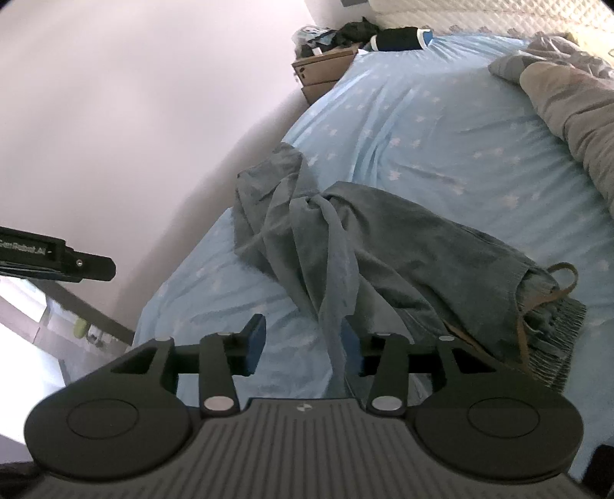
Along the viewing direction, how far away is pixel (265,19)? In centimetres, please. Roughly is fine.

114 cm

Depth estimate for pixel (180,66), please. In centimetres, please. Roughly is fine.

90 cm

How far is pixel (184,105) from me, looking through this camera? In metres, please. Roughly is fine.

0.97 m

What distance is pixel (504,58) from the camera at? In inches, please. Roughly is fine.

21 in

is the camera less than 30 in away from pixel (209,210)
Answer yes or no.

No

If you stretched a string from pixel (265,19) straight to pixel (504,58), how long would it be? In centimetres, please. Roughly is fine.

119 cm

